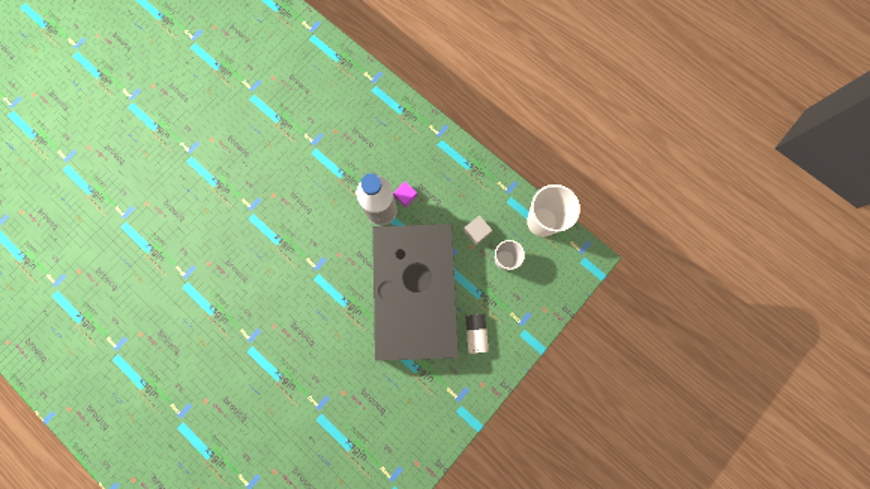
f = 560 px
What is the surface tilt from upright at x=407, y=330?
approximately 90 deg
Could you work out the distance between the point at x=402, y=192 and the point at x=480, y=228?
approximately 5.8 inches
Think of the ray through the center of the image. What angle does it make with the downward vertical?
approximately 9 deg
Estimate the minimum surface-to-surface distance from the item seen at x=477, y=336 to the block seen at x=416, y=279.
approximately 0.7 inches
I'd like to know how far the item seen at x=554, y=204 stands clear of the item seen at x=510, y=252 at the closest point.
approximately 1.5 inches
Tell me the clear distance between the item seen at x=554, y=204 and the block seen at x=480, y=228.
approximately 2.5 inches
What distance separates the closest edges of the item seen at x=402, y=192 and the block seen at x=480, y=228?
approximately 4.0 inches
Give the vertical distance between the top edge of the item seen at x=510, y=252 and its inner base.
approximately 2.5 inches
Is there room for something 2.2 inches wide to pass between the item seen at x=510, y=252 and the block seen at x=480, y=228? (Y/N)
N
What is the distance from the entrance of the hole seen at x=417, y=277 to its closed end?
approximately 1.2 inches
